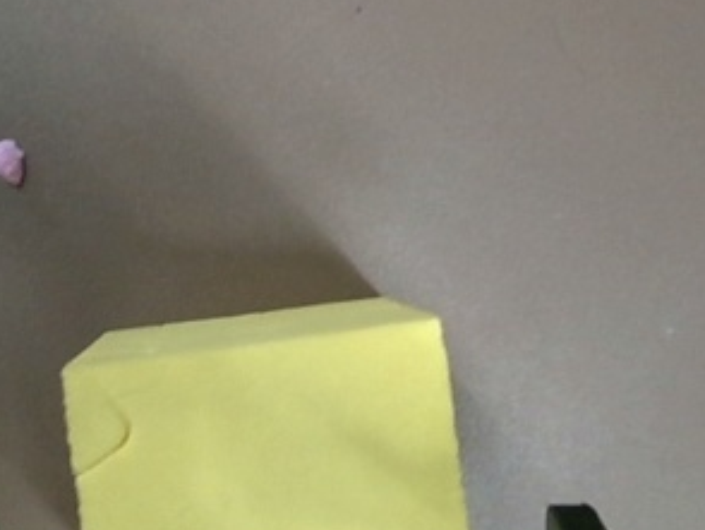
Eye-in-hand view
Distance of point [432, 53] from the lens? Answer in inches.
8.5 inches.
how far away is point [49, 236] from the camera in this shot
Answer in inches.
8.1 inches.
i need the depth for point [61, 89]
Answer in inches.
8.0 inches.
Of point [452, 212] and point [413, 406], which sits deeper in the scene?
Point [452, 212].
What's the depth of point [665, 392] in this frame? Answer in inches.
8.9 inches.
